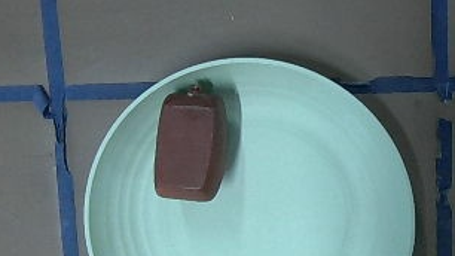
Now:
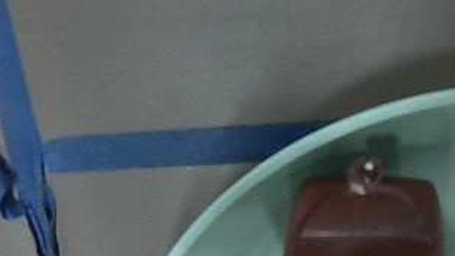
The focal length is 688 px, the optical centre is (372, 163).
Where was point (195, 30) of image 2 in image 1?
[135, 41]
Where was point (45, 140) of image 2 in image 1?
[66, 85]
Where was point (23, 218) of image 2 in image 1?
[51, 120]
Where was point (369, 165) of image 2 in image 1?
[197, 89]
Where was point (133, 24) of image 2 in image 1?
[110, 38]
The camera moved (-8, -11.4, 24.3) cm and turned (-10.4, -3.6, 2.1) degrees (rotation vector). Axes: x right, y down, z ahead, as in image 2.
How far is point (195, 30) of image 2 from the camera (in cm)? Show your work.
Match in image 1: (135, 41)
Lens distortion: small
Corrected for the turn = (135, 41) rotated by (10.4, 3.6, -2.1) degrees = (165, -81)
Parallax in y = -81 − 30 = -111 px
Pixels from centre = -81 − 163 = -244 px
Depth = (focal length × move down − pixels from centre × move ahead) ÷ parallax = (688 × (-11.4) − (-244) × 24.3) ÷ (-111) = (-7843.2 − (-5929.2)) ÷ (-111) = -1914 ÷ (-111) = 17.2 cm
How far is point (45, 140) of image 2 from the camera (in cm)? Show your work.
Match in image 1: (66, 85)
Lens distortion: small
Corrected for the turn = (66, 85) rotated by (10.4, 3.6, -2.1) degrees = (102, -31)
Parallax in y = -31 − 140 = -171 px
Pixels from centre = -31 − 163 = -194 px
Depth = (focal length × move down − pixels from centre × move ahead) ÷ parallax = (688 × (-11.4) − (-194) × 24.3) ÷ (-171) = (-7843.2 − (-4714.2)) ÷ (-171) = -3129 ÷ (-171) = 18.3 cm
